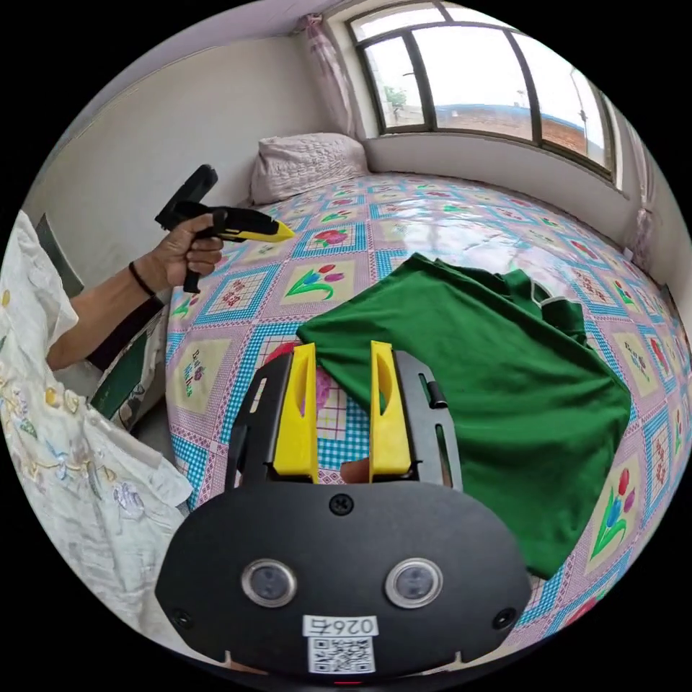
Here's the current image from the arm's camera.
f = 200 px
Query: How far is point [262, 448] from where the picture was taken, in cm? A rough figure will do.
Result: 6cm.
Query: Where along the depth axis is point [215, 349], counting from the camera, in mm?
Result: 359mm.
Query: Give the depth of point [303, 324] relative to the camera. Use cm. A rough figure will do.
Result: 34cm.
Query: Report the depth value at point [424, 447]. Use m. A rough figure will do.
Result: 0.06m.
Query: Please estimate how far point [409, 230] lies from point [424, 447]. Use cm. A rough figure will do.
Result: 62cm.
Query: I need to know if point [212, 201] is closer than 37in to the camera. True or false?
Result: False.
